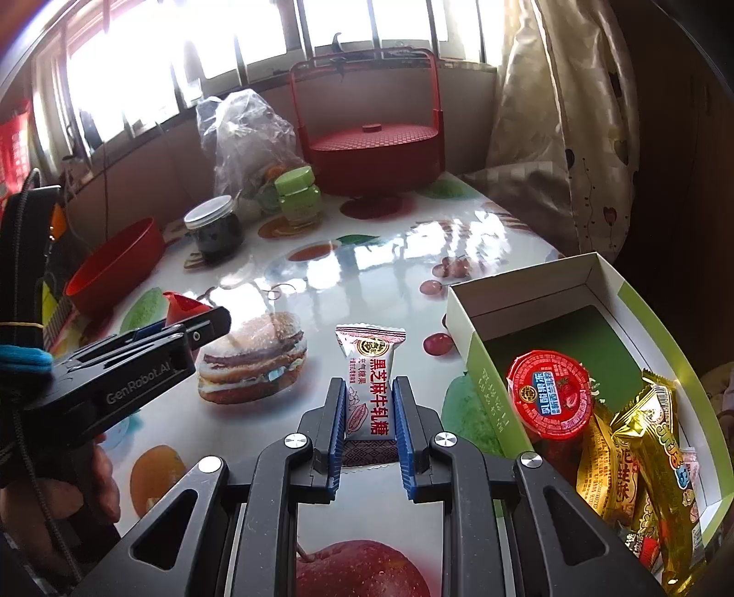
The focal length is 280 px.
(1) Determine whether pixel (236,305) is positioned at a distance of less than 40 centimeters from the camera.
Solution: Yes
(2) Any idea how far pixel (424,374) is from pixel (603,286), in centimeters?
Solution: 17.3 centimeters
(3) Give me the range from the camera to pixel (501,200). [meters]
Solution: 0.514 meters
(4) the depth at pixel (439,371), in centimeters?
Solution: 17.2 centimeters
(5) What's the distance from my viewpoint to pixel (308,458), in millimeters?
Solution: 75 millimeters
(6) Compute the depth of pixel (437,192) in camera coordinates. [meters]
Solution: 0.362 meters
